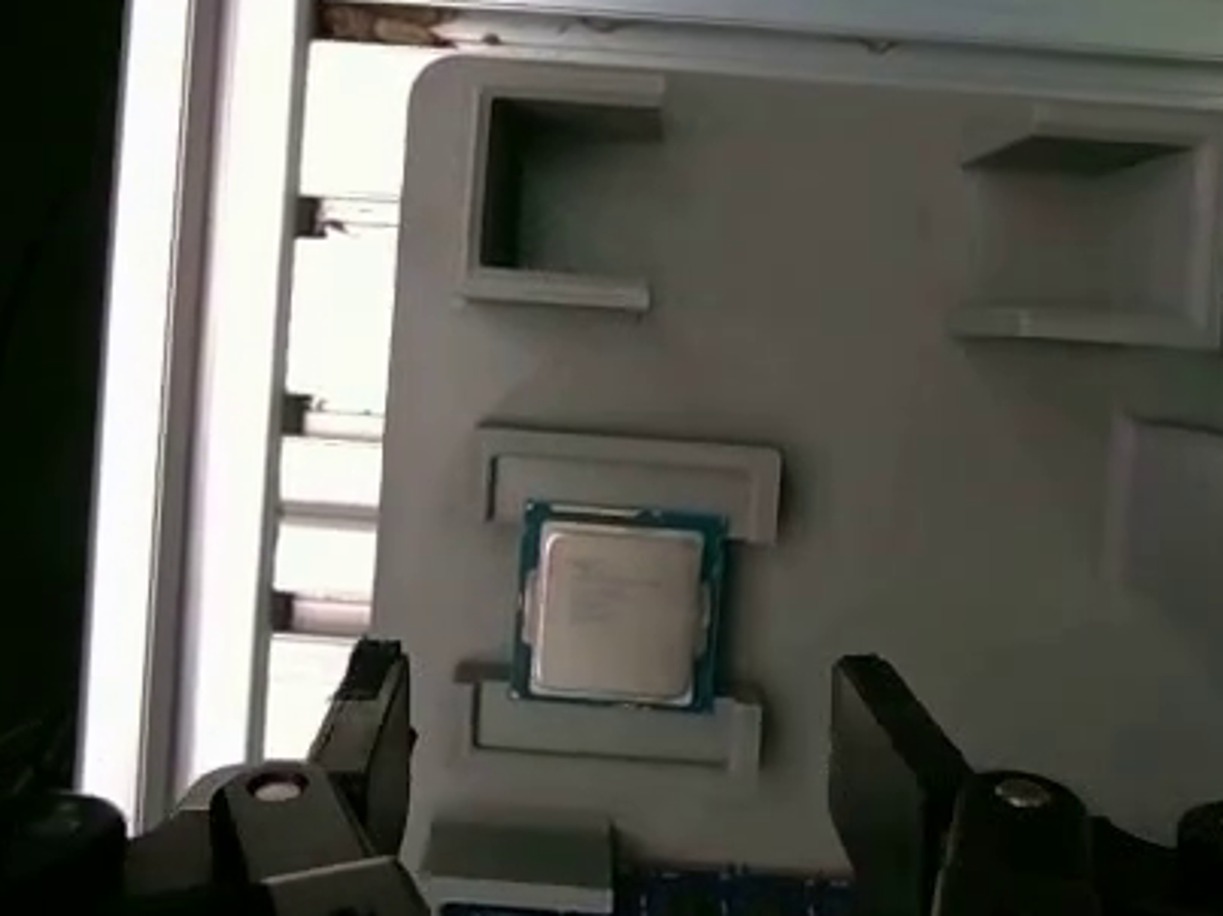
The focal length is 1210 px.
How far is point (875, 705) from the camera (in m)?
0.130
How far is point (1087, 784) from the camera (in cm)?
23.5
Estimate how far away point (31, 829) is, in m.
0.098
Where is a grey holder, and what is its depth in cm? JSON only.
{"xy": [1100, 210], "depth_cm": 23.2}
